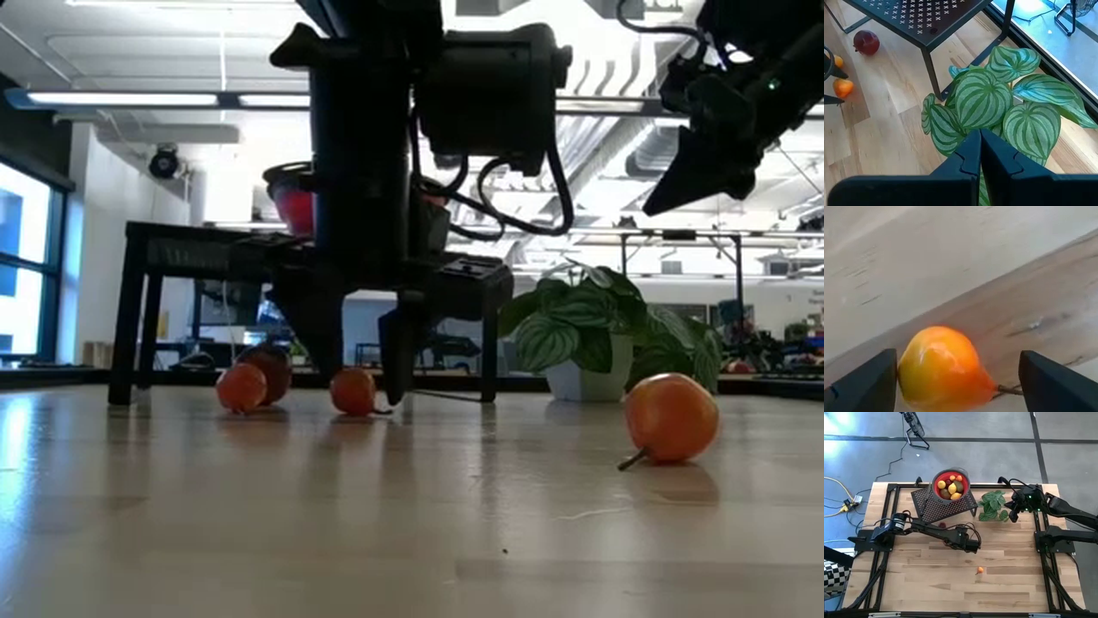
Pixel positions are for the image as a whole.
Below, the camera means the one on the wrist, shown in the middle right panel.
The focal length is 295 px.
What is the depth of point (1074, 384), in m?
0.075
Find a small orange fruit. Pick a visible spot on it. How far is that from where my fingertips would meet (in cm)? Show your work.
Where the fingertips would meet: at (956, 365), depth ≈ 11.0 cm
Small orange fruit: at (941, 370), depth ≈ 10.1 cm
Ahead = object depth - fingertip depth = 10.1 - 11.0 = -0.9 cm
Right of the fingertips ≈ -0.6 cm
Down from the fingertips ≈ 0.0 cm
Distance = √(ahead² + right² + down²) = √((-0.9)² + (-0.6)² + 0.0²) = 1.1 cm
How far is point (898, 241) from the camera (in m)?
0.130
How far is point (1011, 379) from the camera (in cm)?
11.8
